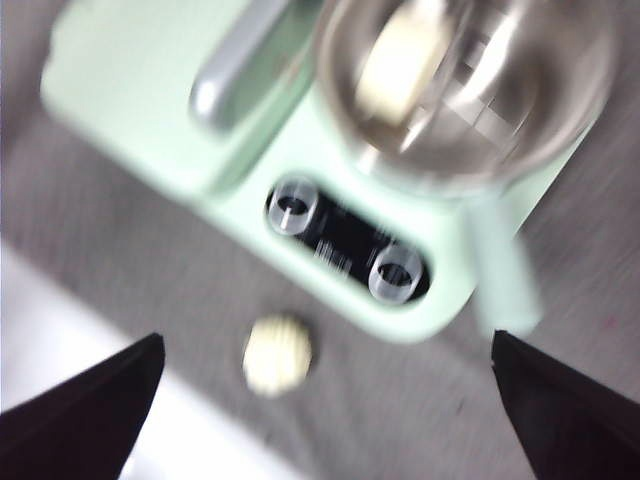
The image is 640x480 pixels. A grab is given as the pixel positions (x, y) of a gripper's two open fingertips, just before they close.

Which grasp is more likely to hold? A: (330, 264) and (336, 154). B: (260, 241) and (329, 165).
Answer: B

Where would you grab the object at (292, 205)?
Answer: [[273, 240], [323, 173]]

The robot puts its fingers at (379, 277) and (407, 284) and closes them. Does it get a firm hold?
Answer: No

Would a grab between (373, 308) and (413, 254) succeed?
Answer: No

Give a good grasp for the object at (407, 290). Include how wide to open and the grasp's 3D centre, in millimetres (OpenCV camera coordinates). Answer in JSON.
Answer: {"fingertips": [[356, 266], [434, 278]], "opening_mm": 55, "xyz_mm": [47, 24, 315]}

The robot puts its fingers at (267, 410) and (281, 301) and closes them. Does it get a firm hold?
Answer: Yes

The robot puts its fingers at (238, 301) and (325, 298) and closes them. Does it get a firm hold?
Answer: No

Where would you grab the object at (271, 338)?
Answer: [[228, 352], [331, 358]]

